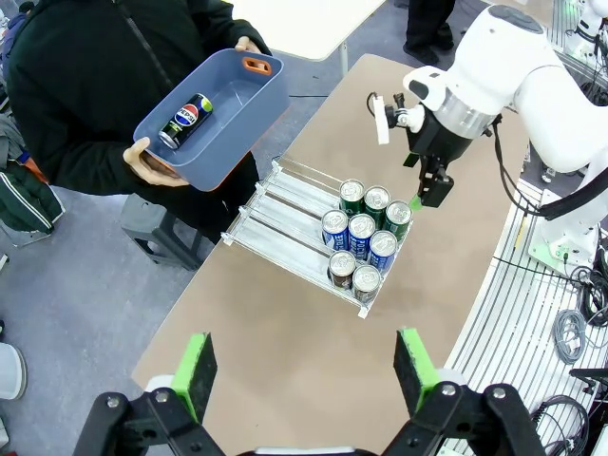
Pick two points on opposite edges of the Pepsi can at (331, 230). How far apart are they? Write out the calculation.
Real size ≈ 4.5 cm
Opposite edges: (323, 230), (347, 230)
Size in the image = 347 − 323 = 24 px
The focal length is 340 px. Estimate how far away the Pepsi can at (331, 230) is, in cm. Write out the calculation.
Depth = focal length × real size / size in the image = 340 × 4.5 / 24 = 63.8 cm
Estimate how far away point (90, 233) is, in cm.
193.9
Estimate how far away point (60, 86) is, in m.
0.49
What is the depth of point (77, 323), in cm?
169.5
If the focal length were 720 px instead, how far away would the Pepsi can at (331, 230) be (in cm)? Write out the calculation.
Depth = focal length × real size / size in the image = 720 × 4.5 / 24 = 135.0 cm
